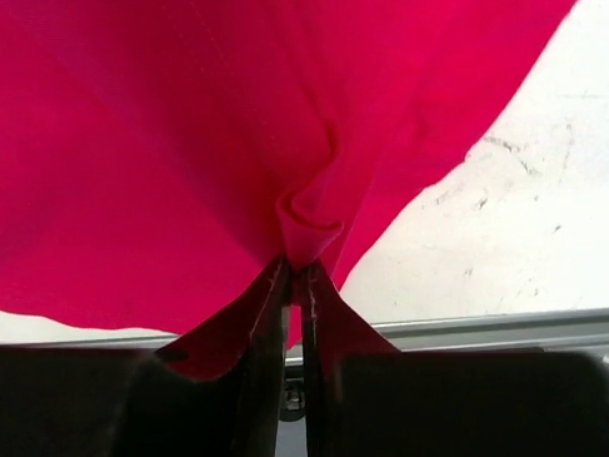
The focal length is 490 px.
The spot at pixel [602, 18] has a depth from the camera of 160 mm.
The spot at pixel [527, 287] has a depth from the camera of 287 mm.
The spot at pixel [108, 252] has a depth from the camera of 226 mm.
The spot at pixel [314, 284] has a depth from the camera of 125 mm.
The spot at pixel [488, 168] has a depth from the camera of 210 mm.
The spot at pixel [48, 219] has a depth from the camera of 204 mm.
